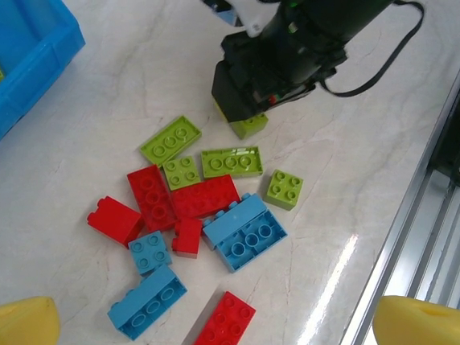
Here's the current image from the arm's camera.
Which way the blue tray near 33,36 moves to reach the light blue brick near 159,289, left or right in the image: right.
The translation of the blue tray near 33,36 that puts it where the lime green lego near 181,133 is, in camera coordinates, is 0.181 m right, 0.122 m down and 0.026 m back.
